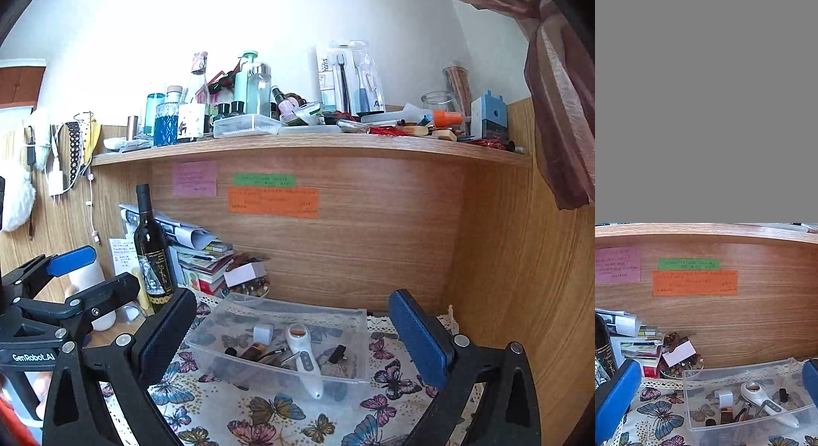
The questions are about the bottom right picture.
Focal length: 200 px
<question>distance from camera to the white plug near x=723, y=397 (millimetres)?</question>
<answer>The white plug near x=723, y=397 sits about 380 mm away.</answer>
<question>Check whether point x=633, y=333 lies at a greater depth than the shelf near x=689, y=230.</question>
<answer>yes</answer>
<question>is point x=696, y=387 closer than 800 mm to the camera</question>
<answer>yes</answer>
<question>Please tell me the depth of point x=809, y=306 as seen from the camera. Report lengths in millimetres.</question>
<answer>Somewhere near 521 mm.</answer>
